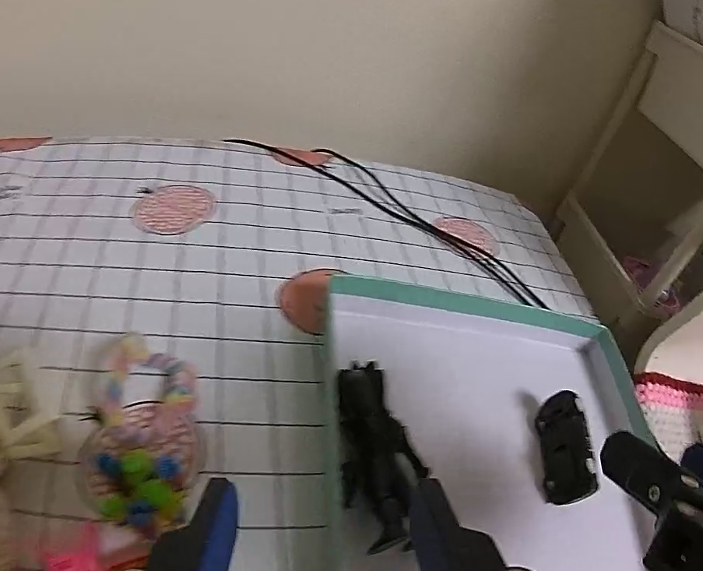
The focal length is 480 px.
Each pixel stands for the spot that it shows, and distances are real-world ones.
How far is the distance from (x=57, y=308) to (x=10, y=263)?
65 mm

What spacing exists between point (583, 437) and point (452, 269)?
182 millimetres

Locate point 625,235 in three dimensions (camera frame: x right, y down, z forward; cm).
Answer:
(40.2, -8.9, 62.4)

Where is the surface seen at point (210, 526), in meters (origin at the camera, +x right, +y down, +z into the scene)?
(-0.029, 0.049, 0.087)

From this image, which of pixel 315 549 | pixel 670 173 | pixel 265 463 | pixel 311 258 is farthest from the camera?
pixel 670 173

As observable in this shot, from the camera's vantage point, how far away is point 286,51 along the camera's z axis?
1.429 ft

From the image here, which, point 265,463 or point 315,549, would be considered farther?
point 265,463

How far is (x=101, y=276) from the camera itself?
288 mm

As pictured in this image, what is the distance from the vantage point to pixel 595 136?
0.54 meters

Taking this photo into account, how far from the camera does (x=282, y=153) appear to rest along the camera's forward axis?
45.4 centimetres

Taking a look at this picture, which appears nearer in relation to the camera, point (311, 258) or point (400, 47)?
point (311, 258)

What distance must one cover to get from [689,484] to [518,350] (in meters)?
0.22

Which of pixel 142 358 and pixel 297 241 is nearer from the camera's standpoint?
pixel 142 358

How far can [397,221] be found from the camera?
1.385 ft

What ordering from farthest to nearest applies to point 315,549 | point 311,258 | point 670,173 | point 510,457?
point 670,173 → point 311,258 → point 510,457 → point 315,549

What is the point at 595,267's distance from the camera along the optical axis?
51.8cm

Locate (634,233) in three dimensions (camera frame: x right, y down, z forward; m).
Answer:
(0.419, -0.094, 0.624)

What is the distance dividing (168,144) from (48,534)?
14.27 inches

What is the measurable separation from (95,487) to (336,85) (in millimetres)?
426

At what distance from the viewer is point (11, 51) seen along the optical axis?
0.36m

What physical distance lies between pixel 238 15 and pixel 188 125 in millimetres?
130

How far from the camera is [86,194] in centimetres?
34.7

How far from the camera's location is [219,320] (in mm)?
287
